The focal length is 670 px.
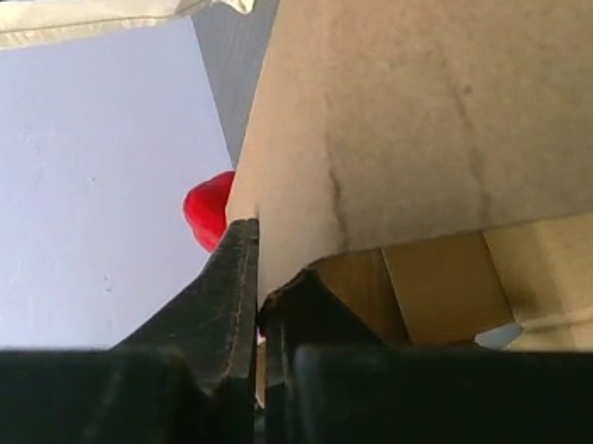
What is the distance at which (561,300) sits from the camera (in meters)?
0.201

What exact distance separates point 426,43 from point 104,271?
712 millimetres

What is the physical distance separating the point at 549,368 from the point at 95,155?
778 mm

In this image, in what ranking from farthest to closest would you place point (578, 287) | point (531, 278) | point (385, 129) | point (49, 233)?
1. point (49, 233)
2. point (531, 278)
3. point (578, 287)
4. point (385, 129)

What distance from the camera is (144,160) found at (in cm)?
77.7

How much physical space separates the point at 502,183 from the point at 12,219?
29.47 inches

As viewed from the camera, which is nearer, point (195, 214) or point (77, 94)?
point (195, 214)

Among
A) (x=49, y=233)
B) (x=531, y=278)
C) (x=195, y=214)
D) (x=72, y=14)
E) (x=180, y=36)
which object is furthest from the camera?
(x=180, y=36)

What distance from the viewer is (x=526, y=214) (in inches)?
3.05

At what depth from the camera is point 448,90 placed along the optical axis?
8.6 centimetres

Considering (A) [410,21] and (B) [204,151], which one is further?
(B) [204,151]

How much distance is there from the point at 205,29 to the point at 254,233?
1.920 feet

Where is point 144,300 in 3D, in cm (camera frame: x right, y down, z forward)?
(-17.3, 8.8, 76.0)

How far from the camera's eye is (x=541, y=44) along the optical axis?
7.9 centimetres

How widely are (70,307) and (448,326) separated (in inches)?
23.88

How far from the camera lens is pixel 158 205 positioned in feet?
2.539

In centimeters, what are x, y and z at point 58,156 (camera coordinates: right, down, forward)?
(-27.8, -7.6, 76.0)

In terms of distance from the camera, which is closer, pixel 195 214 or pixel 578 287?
pixel 578 287

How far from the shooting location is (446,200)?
83 millimetres

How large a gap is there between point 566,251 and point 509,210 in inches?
4.97

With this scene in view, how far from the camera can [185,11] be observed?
0.461m

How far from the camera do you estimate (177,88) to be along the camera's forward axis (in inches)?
31.21

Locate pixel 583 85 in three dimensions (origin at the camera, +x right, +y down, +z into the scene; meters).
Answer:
(0.033, -0.016, 0.076)
